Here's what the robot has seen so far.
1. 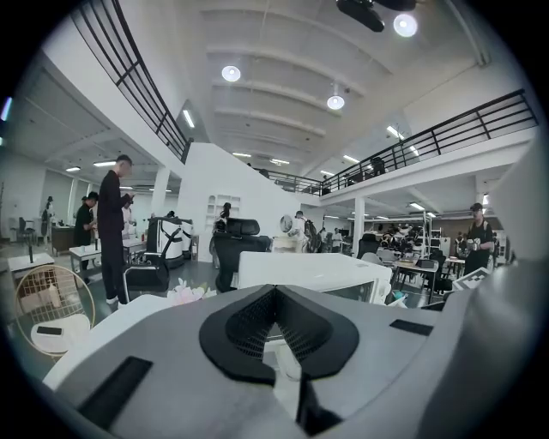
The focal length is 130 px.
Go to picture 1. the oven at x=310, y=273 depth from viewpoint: 0.3 metres.
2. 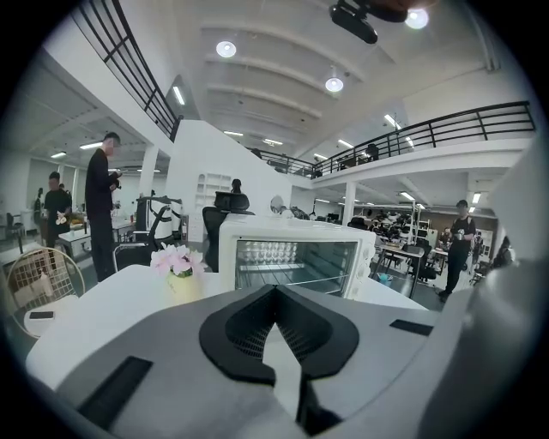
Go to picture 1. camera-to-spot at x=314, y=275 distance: 0.3 metres.
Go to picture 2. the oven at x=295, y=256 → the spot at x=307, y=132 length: 9.1 metres.
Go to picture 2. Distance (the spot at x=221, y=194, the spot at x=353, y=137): 8.4 metres.
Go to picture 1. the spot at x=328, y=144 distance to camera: 6.2 metres.
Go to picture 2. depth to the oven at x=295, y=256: 0.6 metres.
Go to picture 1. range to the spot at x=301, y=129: 6.0 metres.
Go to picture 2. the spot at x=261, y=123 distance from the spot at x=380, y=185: 7.2 metres.
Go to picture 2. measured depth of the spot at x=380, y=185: 4.2 metres.
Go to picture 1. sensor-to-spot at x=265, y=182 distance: 4.3 metres.
